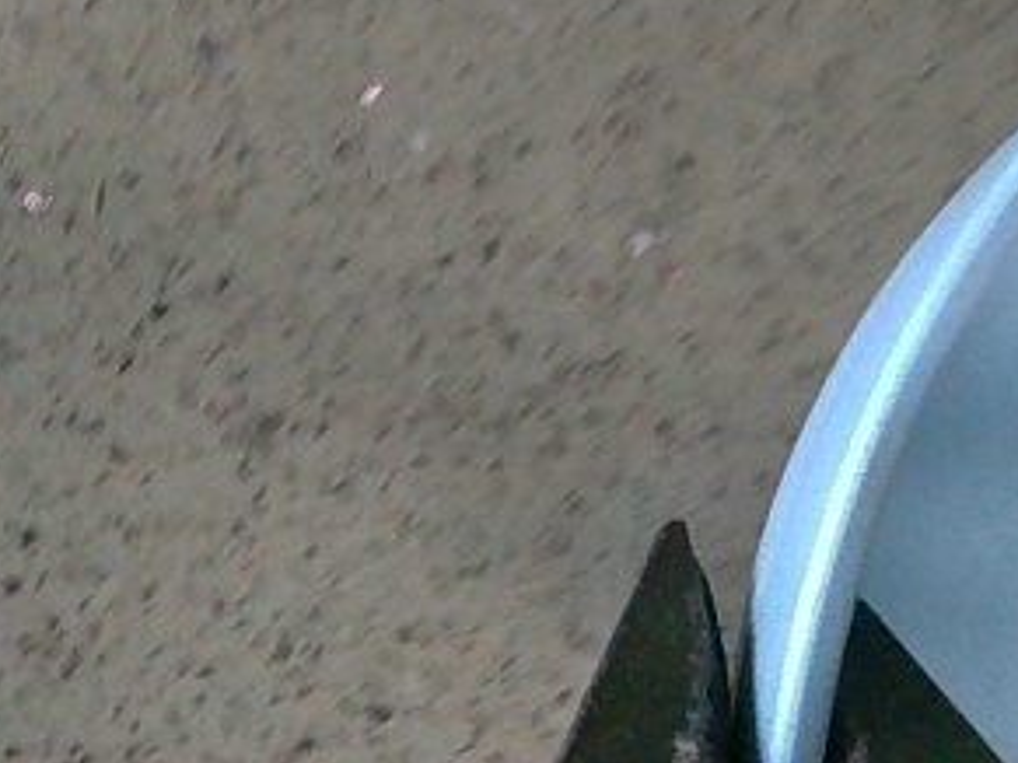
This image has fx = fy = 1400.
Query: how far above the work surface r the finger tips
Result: 8.7 centimeters
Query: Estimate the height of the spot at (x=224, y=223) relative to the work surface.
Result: 0.0 centimeters
